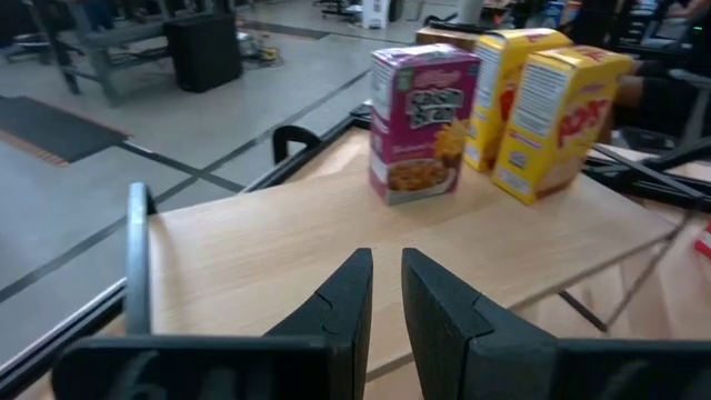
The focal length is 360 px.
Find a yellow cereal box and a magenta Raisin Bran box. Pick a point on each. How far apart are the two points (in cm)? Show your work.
Yellow cereal box: pixel (571, 73), depth ≈ 25.5 cm
Magenta Raisin Bran box: pixel (426, 76), depth ≈ 26.2 cm
Difference in the image plane ≈ 10.3 cm
Depth difference = 26.2 − 25.5 = 0.7 cm
Total distance = √(difference in the image plane² + depth difference²) = √(10.3² + 0.7²) = 10.3 cm
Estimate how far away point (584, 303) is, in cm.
41.5
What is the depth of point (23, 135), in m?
2.528
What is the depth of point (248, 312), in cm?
22.6
